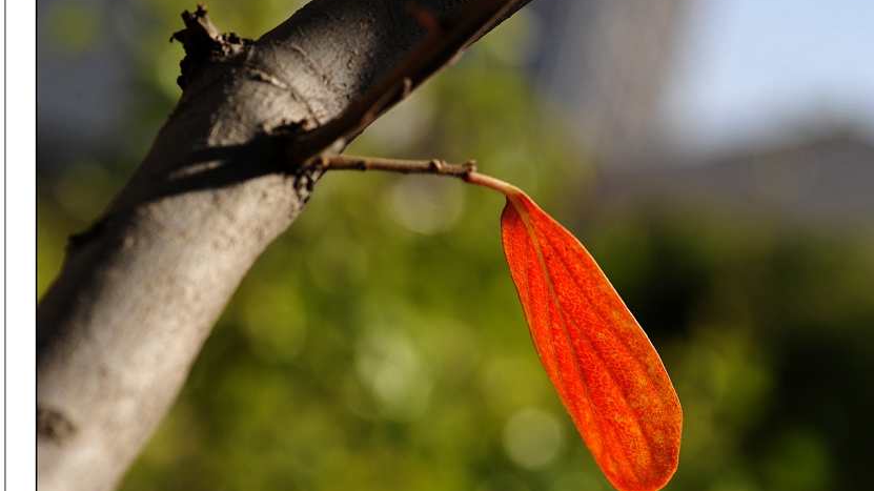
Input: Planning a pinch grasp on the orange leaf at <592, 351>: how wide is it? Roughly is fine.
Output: 19 mm
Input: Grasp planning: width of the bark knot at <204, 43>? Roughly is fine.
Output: 10 mm
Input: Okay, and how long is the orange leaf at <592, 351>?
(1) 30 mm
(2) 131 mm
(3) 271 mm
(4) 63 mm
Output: (4)
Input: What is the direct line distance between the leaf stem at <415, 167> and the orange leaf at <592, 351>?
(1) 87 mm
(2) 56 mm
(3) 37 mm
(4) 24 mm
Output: (2)
